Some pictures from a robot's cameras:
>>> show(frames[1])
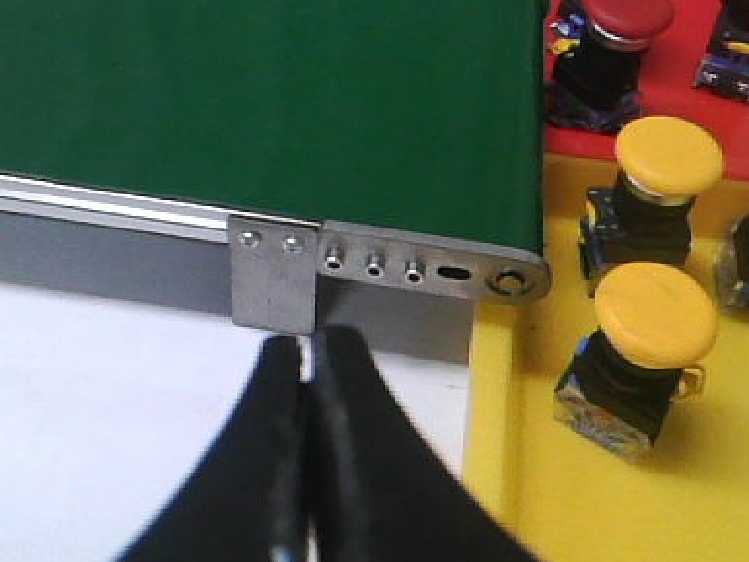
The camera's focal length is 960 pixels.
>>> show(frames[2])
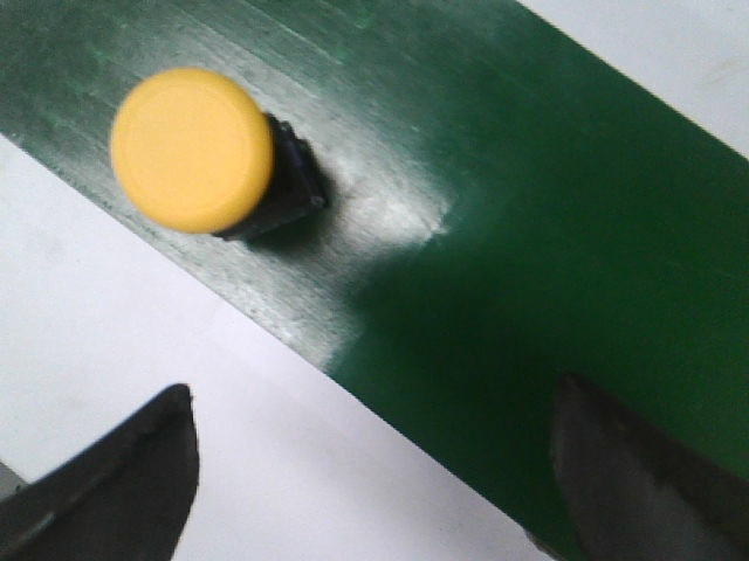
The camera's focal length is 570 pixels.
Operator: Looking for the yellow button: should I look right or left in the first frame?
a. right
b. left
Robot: a
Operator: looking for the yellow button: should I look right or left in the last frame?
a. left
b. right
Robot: a
